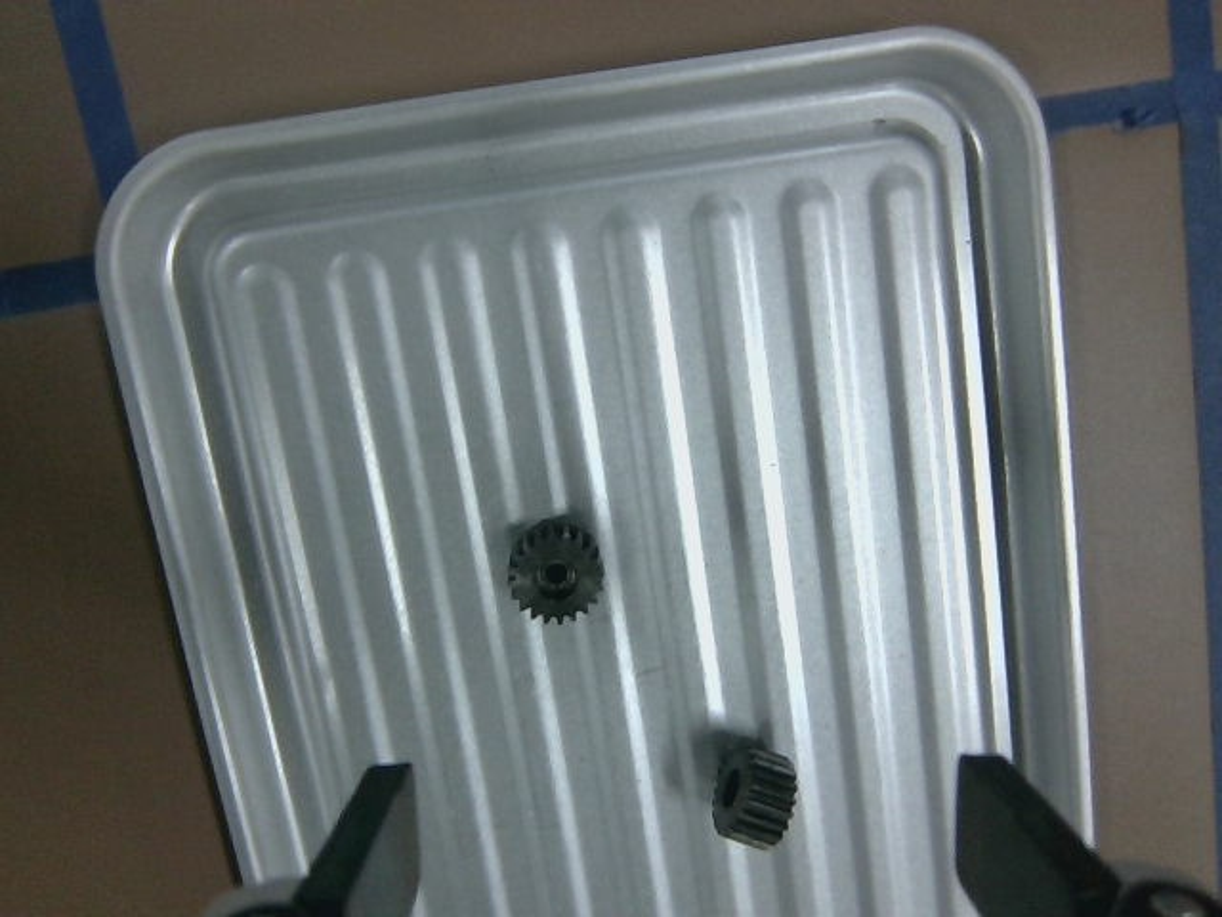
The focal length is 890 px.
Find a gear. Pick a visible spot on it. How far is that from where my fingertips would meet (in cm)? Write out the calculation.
Where the fingertips would meet: pixel (680, 778), depth ≈ 16.0 cm
Gear: pixel (554, 558), depth ≈ 19.3 cm
Ahead = object depth − fingertip depth = 19.3 − 16.0 = 3.3 cm
Right of the fingertips ≈ -2.5 cm
Down from the fingertips ≈ -3.6 cm
Straight-line distance = √(ahead² + right² + down²) = √(3.3² + (-2.5)² + (-3.6)²) = 5.5 cm
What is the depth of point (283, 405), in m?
0.20
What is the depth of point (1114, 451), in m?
0.21
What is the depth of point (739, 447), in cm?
20.3
